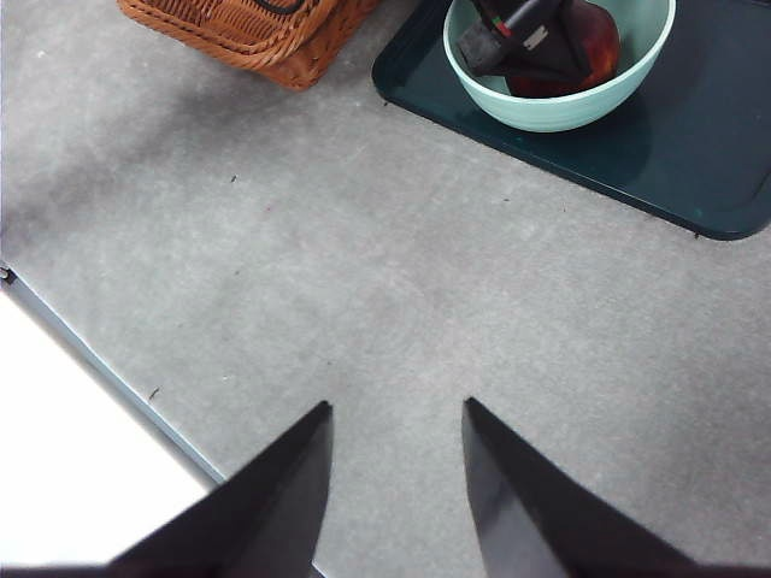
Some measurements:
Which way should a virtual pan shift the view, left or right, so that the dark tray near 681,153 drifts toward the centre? Right.
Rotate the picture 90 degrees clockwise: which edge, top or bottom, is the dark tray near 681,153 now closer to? Bottom.
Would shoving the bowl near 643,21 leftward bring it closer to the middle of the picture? Yes.
